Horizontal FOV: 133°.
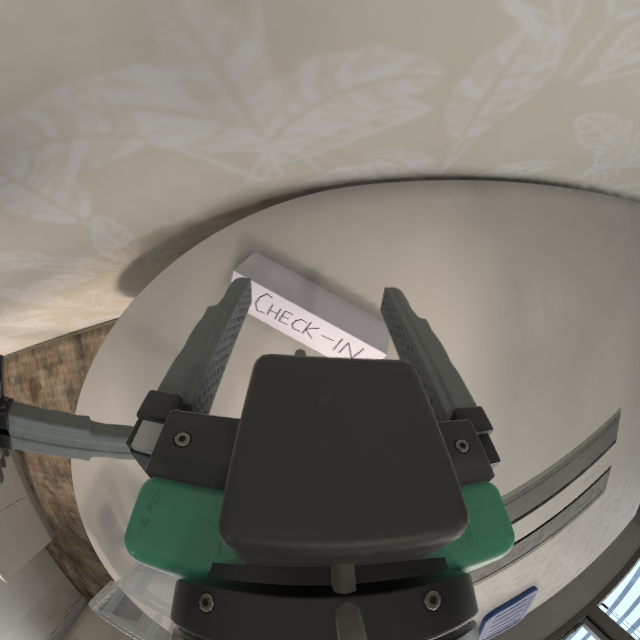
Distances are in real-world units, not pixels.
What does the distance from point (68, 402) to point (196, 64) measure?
5.600 ft

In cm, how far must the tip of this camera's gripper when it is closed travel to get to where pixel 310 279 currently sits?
20.5

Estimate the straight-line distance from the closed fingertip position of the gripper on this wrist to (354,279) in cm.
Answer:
21.3

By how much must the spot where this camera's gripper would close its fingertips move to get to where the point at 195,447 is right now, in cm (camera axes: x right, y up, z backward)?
(-2.6, -4.4, 11.5)

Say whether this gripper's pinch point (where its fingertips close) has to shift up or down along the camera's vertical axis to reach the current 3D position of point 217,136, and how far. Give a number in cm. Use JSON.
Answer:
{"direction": "up", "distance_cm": 16.3}

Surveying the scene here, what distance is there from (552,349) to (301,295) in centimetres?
47.6

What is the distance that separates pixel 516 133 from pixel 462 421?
16.11 inches

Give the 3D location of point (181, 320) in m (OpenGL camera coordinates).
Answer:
(-0.196, -0.001, -0.358)

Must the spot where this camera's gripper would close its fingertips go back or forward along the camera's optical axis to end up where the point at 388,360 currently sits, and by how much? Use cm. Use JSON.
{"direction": "back", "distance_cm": 11.6}

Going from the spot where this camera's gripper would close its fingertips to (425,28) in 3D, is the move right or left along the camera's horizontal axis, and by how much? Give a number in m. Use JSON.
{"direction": "right", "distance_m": 0.080}

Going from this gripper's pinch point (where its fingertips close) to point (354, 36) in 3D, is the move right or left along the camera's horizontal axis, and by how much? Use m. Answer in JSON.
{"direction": "right", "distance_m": 0.027}

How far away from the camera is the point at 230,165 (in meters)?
0.272

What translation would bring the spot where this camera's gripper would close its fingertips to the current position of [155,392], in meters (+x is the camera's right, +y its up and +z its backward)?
(-0.050, -0.038, 0.094)

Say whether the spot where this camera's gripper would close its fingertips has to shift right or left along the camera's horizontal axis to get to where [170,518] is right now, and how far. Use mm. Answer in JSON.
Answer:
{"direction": "left", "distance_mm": 27}

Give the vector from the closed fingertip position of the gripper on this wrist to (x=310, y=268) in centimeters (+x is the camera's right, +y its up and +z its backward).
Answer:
(-1.1, 5.4, -20.1)

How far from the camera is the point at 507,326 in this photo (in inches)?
15.18

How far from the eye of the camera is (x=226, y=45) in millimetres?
113

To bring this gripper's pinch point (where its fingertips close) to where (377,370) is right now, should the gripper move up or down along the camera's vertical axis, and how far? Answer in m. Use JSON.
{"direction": "down", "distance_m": 0.025}

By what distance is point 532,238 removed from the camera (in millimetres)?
393

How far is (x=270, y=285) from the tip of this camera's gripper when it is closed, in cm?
17.6
